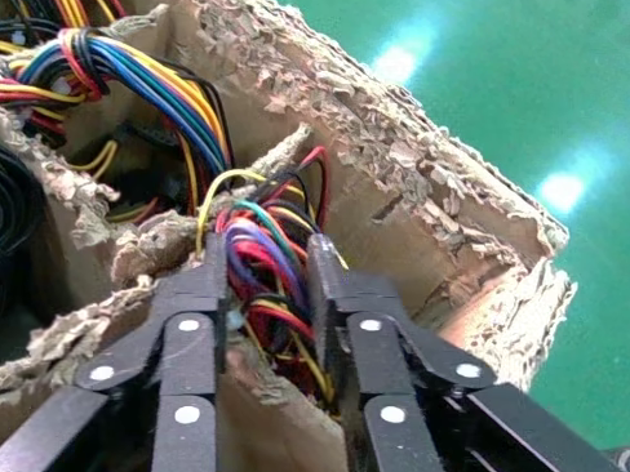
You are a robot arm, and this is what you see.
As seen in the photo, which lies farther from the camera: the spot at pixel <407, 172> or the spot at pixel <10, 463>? the spot at pixel <407, 172>
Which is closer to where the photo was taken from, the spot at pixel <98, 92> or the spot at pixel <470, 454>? the spot at pixel <470, 454>
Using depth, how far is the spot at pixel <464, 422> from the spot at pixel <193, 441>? 5cm
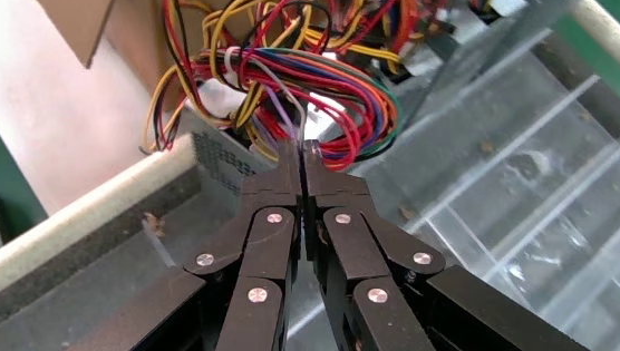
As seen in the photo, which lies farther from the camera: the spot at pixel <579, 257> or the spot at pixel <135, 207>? the spot at pixel <579, 257>
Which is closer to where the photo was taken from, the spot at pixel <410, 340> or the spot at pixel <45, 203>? the spot at pixel <410, 340>
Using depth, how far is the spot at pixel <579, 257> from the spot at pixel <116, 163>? 55cm
